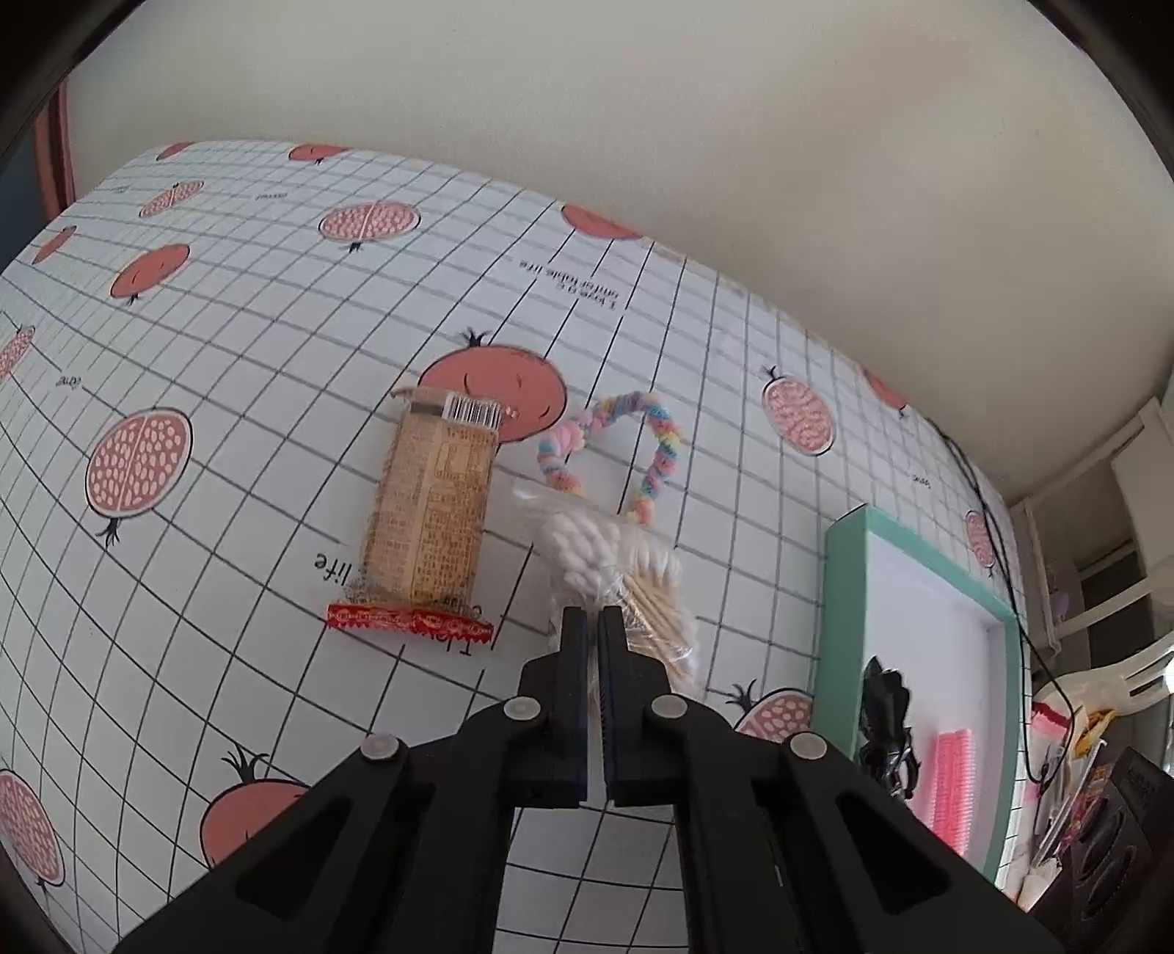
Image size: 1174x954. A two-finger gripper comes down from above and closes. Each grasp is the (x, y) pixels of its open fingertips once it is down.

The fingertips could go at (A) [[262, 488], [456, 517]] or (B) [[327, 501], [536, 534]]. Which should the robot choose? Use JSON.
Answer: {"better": "B", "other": "finger_hits_object"}

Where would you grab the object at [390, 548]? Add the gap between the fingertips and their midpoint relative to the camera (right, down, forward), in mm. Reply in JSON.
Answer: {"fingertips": [[352, 505], [509, 527]], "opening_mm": 62, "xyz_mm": [-58, 4, 163]}

